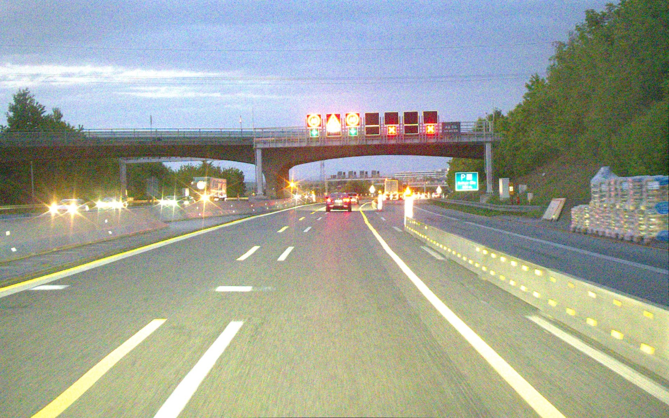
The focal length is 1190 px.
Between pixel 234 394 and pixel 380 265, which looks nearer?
pixel 234 394

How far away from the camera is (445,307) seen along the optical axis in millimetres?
15600

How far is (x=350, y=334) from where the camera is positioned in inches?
498

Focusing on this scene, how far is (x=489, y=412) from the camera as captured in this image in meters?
8.24

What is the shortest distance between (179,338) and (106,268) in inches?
440

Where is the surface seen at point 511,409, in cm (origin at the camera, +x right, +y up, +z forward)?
(125, -141, 831)

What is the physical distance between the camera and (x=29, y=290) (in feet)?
58.3

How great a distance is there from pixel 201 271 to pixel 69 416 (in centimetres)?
1416

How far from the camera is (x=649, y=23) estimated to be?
56461mm

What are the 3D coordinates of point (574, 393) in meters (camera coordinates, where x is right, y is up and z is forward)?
(1.81, -1.40, 8.92)

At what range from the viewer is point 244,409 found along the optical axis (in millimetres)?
8350

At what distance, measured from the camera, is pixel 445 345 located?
38.9ft

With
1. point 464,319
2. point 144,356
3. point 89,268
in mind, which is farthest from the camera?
point 89,268

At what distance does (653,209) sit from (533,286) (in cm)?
1743

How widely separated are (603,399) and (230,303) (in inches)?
316

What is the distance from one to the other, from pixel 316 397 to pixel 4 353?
374cm

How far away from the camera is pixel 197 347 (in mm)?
11537

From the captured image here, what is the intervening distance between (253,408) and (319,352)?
3.07 metres

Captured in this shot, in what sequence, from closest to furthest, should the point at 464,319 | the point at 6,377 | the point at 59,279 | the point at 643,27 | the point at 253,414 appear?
1. the point at 253,414
2. the point at 6,377
3. the point at 464,319
4. the point at 59,279
5. the point at 643,27

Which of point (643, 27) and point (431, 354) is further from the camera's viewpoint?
point (643, 27)

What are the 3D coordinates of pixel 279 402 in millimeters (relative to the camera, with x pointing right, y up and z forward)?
(-380, -1422, 8640)

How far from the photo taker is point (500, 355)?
11.1 metres

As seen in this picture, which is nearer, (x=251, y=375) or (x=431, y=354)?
(x=251, y=375)
